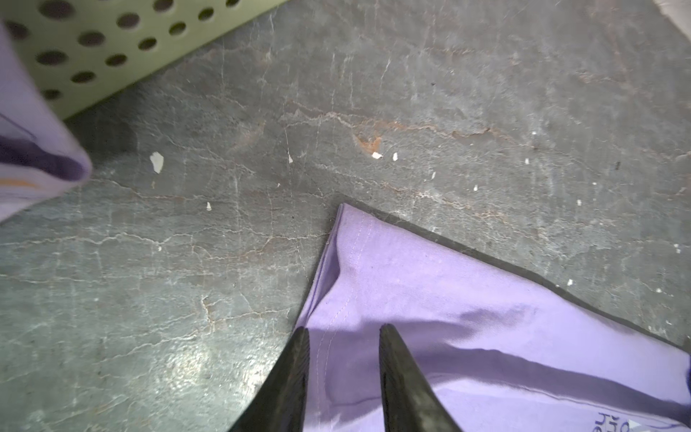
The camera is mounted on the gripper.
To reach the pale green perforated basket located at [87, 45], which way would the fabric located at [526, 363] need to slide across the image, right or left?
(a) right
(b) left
(b) left
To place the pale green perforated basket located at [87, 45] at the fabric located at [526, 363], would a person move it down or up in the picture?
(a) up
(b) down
(b) down
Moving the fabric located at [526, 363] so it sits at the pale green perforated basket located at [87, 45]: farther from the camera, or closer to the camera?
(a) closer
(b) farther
(a) closer
